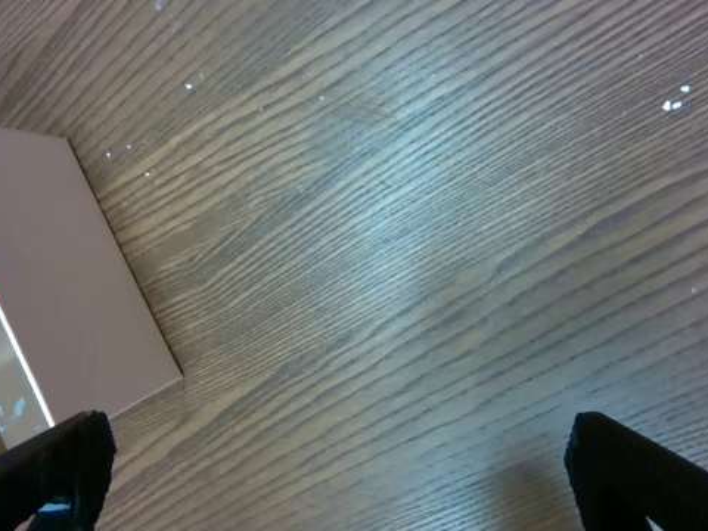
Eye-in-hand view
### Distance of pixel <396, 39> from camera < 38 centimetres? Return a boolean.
True

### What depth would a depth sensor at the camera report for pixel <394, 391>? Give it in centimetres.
28.7 centimetres

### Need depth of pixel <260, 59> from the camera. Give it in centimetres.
28.4 centimetres

